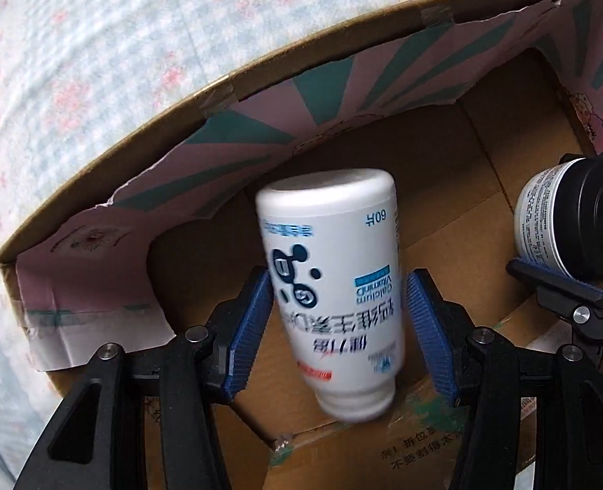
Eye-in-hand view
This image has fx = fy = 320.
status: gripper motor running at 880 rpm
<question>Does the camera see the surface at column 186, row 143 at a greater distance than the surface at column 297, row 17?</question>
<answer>No</answer>
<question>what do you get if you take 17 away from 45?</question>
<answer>45 minus 17 is 28.</answer>
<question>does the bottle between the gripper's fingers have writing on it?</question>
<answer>yes, it has printed writing on its label.</answer>
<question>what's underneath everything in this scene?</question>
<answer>there's a pale blue and white checked cloth with pinkish flowers on it.</answer>
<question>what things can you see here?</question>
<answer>a white bottle, a cardboard box, a black and white container, a patterned cloth and black gripper fingers</answer>
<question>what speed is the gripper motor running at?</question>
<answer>880 rpm</answer>
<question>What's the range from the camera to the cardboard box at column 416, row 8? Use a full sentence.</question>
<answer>The photo places the cardboard box at column 416, row 8 at a depth of 6.3 centimeters.</answer>
